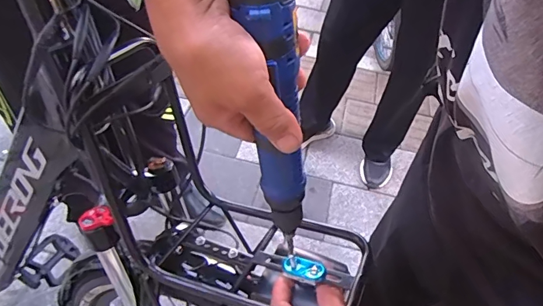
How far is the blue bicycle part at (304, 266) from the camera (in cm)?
46.2
